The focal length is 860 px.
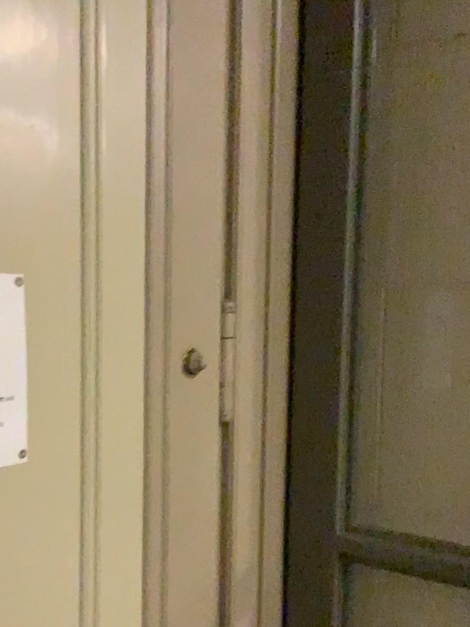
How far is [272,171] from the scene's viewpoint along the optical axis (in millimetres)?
1817

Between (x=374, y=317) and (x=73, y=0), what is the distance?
898 millimetres

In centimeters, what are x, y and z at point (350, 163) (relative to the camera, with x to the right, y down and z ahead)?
(23, -30, 177)

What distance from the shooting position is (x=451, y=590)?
186 cm

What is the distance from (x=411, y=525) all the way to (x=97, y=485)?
2.70 feet

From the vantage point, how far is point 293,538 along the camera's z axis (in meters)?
1.86

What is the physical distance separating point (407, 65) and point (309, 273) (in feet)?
1.66

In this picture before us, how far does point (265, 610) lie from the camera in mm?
1841

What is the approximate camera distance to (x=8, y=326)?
1299mm

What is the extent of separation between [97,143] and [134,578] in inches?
29.9

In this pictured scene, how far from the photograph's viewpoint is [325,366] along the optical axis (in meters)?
1.83

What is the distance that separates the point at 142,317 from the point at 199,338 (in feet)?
0.60

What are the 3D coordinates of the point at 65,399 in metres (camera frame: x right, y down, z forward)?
(-0.28, 0.14, 1.39)

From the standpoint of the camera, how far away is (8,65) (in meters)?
1.29

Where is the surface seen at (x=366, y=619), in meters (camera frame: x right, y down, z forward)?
(0.31, 0.71, 1.98)

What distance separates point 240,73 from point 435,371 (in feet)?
2.48

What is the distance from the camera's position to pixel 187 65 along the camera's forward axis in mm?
1607

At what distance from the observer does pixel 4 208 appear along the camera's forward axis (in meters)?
1.29
